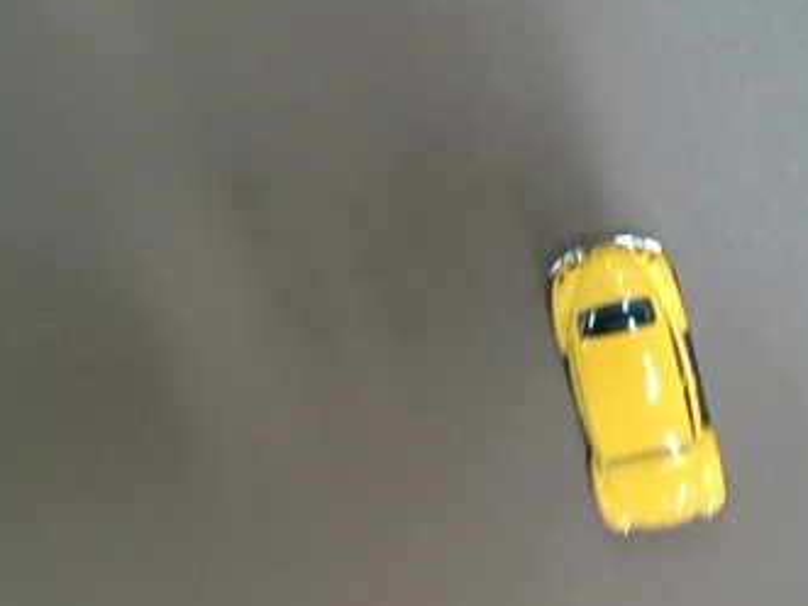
How long is the car in reality? 10.5 cm.
Determine whether the car is wider than 1.8 cm. Reply YES or NO. YES.
